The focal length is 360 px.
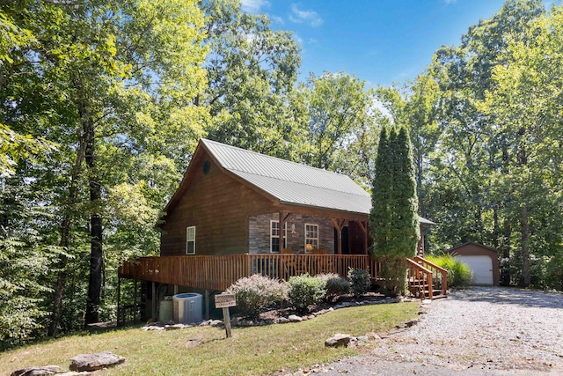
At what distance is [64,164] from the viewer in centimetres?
1520

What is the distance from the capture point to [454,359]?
18.5 ft

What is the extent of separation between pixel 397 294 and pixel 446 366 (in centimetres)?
691

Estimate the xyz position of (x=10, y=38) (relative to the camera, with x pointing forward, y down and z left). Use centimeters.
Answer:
(723, -297, 536)

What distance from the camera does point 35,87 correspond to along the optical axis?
43.1ft

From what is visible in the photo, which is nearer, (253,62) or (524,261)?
(524,261)

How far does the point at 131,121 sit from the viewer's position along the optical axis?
14570 millimetres

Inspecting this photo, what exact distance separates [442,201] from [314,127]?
1405cm

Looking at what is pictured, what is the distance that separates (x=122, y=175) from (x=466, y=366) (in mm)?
14233

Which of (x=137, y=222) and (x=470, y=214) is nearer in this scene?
(x=137, y=222)

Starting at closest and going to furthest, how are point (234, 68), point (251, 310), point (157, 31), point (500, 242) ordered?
point (251, 310) < point (157, 31) < point (500, 242) < point (234, 68)

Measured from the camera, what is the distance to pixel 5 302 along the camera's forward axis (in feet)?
32.1

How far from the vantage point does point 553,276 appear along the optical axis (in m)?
19.0

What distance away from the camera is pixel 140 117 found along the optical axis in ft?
47.4

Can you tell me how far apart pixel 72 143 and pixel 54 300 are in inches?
257

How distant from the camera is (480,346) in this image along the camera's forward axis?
629 centimetres

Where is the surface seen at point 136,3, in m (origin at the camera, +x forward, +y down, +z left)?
(15.73, -7.93, 6.25)

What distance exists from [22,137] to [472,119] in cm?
2947

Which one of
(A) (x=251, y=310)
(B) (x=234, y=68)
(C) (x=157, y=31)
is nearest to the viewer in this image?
(A) (x=251, y=310)

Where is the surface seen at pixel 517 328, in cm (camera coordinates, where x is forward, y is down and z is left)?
(749, 288, -486)

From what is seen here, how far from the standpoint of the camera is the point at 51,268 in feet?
42.4

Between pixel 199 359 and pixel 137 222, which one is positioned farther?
pixel 137 222

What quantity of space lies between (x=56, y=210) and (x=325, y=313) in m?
10.4
